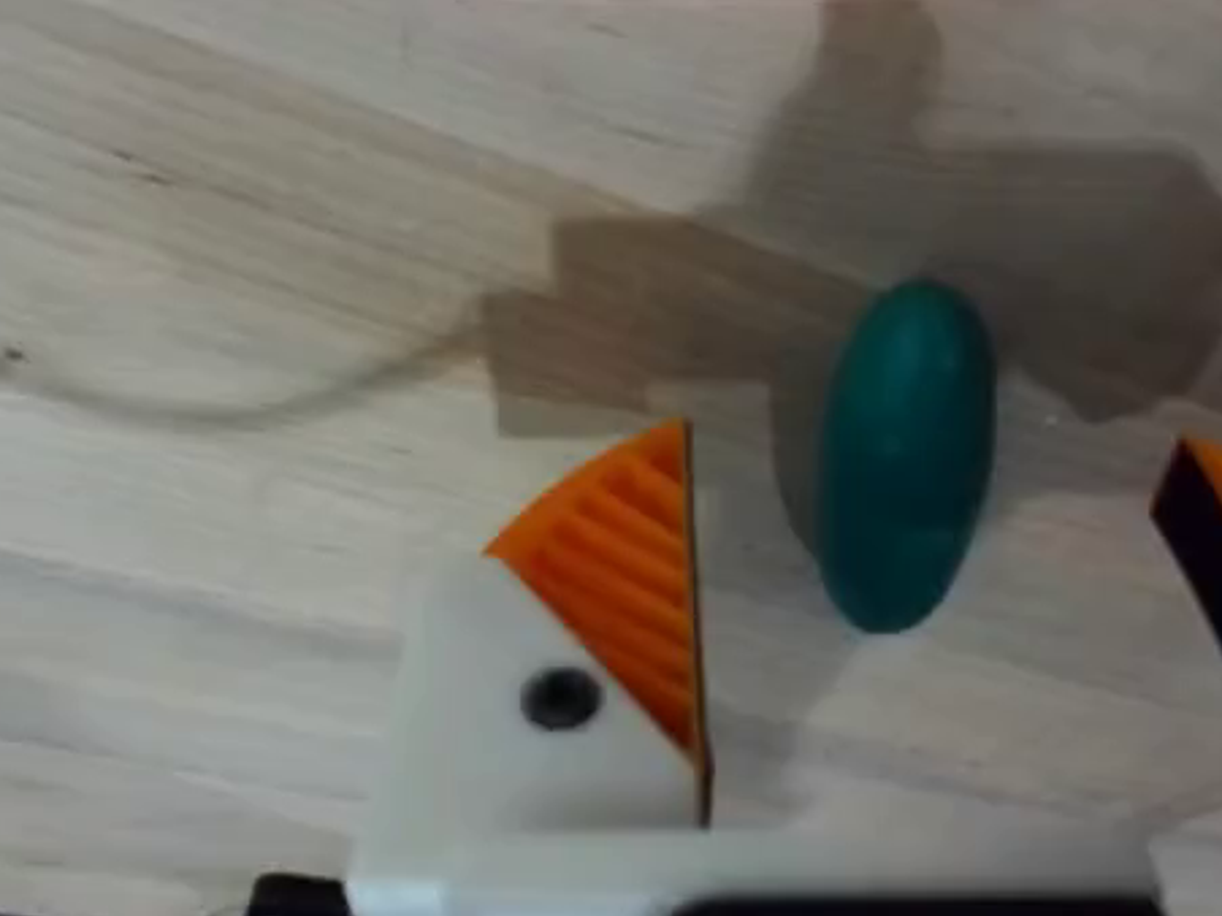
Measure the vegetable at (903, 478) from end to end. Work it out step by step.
Actual size ≈ 6.9 cm
Endpoints: (887, 631), (925, 281)
Apparent size = √((925 − 887)² + (631 − 281)²) = 352 px
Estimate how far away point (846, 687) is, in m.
0.241
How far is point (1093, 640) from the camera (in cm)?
23.3
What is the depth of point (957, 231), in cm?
17.7
